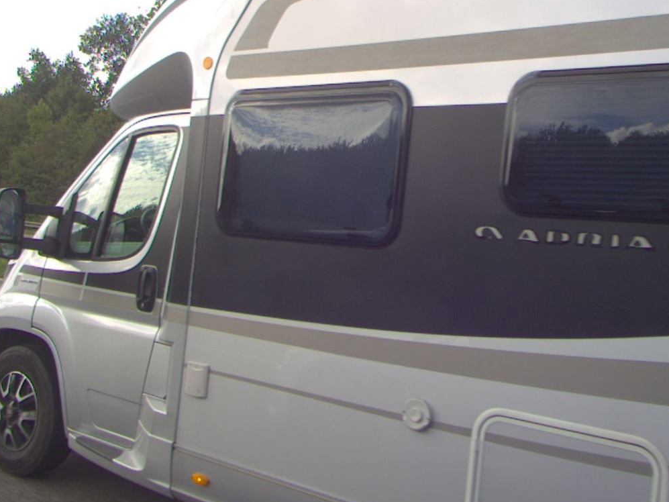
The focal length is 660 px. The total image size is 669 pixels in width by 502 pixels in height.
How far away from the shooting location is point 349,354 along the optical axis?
8.35 feet

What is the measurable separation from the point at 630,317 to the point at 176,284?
2131 millimetres

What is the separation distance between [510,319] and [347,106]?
1.03 meters

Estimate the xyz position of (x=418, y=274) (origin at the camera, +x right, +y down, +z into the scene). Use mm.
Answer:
(311, 82, 2410)

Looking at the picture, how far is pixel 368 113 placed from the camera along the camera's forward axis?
2.58m

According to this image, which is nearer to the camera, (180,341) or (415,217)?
(415,217)

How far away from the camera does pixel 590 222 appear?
2016mm

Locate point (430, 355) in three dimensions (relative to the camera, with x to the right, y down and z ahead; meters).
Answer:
(0.34, 0.36, 2.33)

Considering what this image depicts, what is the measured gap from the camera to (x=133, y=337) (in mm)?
3442

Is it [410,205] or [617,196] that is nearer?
[617,196]

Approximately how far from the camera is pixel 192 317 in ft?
10.8

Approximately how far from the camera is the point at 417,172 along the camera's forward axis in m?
2.55

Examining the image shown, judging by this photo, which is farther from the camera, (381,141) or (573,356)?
(381,141)

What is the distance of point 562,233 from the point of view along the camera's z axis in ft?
7.03

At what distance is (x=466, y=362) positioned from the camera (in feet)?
7.35

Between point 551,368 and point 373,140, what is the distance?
3.54 ft

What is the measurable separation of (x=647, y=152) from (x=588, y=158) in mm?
197

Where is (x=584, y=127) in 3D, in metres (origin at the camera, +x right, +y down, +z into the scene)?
(0.83, -0.40, 2.15)

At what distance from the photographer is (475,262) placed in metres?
2.28

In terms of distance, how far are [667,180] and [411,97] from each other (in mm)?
959

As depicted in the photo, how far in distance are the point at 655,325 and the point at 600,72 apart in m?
0.79

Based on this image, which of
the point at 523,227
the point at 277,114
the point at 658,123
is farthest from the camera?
the point at 277,114

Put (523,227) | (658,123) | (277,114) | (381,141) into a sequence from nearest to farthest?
(658,123) < (523,227) < (381,141) < (277,114)
